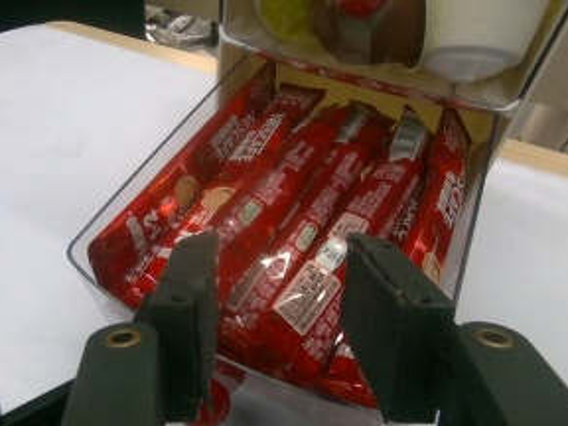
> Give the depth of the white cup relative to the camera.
14.4 centimeters
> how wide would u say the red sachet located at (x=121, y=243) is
1.7 centimeters
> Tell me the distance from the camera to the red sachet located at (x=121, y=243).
15.0 centimeters
